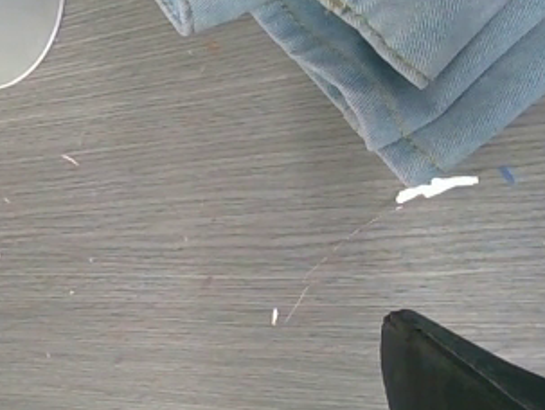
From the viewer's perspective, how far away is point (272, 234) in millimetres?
311

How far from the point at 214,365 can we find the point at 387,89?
0.161 m

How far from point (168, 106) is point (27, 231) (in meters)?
0.109

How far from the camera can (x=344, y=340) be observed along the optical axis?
0.311 meters

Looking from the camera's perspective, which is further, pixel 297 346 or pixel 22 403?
pixel 22 403

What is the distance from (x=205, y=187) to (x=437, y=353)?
207mm

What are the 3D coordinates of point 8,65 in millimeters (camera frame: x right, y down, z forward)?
(-120, -64, 312)

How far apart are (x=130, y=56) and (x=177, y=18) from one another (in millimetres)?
50

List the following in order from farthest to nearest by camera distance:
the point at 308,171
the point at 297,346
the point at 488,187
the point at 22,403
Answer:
the point at 22,403, the point at 297,346, the point at 308,171, the point at 488,187

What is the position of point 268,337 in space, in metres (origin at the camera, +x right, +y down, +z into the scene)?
(-0.002, 0.061, 0.323)

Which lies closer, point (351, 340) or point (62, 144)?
point (351, 340)

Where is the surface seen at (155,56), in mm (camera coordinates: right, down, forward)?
(-51, -65, 309)

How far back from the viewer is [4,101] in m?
0.343

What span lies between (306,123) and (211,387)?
13.8 cm

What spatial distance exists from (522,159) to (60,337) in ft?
0.794

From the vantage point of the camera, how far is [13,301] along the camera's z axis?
0.373 metres

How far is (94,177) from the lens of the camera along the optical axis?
33.5cm

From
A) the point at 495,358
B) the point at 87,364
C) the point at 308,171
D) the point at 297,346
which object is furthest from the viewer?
the point at 87,364

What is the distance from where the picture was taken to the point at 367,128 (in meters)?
0.247

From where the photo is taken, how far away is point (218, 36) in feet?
0.977

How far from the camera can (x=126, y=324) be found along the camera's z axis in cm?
35.0

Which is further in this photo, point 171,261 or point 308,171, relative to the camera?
point 171,261

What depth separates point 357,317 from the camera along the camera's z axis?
306 millimetres
